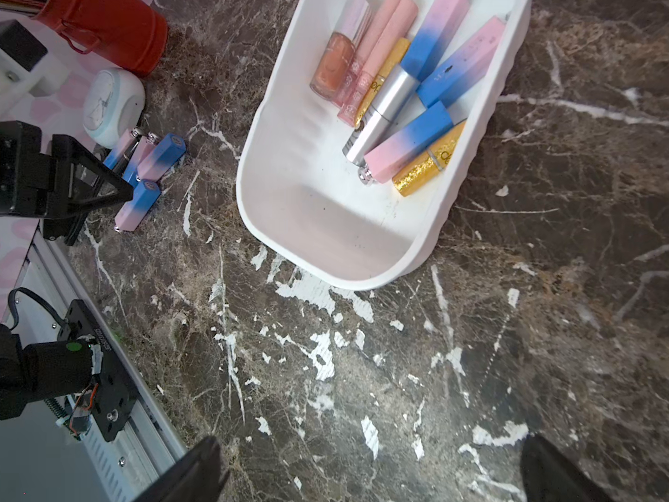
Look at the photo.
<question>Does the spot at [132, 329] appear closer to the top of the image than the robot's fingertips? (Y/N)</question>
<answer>Y.</answer>
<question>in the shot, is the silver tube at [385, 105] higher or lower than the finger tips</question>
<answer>Higher.</answer>
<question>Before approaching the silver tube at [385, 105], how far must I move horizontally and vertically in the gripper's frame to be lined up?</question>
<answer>Right by 1.0 centimetres, up by 7.0 centimetres.</answer>
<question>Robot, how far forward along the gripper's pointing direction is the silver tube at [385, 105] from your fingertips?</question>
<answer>19.2 centimetres.</answer>
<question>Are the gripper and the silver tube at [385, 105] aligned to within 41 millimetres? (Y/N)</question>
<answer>N.</answer>
